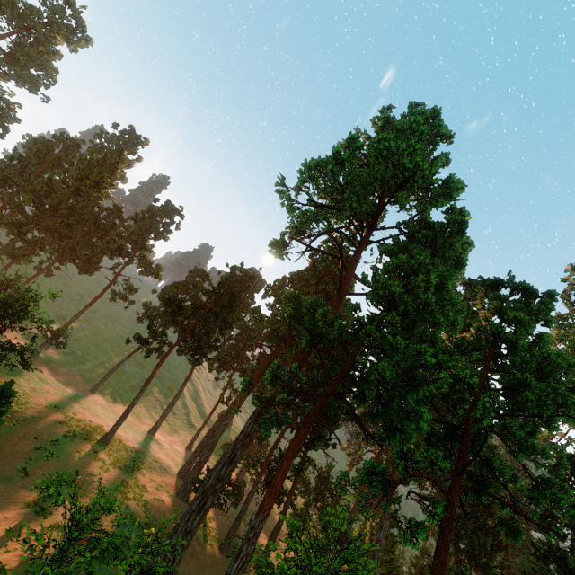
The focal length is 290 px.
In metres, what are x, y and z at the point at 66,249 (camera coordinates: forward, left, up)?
(47.66, 36.56, 6.33)

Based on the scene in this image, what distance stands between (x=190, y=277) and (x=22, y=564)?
1512 inches

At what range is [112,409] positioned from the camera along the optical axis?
4031 centimetres

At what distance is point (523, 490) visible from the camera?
14.7 m

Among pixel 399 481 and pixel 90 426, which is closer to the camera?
pixel 399 481

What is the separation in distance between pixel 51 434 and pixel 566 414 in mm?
36458

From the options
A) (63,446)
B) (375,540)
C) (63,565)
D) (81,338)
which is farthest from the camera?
(81,338)

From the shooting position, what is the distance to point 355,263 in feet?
92.8

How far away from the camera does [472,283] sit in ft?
136

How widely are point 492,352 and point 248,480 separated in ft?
156

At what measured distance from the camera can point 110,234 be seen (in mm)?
48000

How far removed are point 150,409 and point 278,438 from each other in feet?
99.4

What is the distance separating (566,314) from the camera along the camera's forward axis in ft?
159

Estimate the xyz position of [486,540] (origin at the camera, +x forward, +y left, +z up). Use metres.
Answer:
(33.03, -22.86, -29.06)

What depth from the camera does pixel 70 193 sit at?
4603 centimetres

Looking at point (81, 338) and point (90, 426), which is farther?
point (81, 338)

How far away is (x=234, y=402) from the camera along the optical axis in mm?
37125

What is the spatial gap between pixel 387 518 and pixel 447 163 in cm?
4125

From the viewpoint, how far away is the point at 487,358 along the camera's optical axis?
20000mm

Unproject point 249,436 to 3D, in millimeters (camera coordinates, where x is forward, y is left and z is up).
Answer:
(21234, 2820, -10982)

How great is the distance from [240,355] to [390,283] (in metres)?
40.4

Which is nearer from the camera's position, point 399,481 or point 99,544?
point 99,544

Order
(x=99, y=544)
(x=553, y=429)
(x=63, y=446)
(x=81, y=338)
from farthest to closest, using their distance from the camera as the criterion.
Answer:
(x=81, y=338)
(x=63, y=446)
(x=553, y=429)
(x=99, y=544)
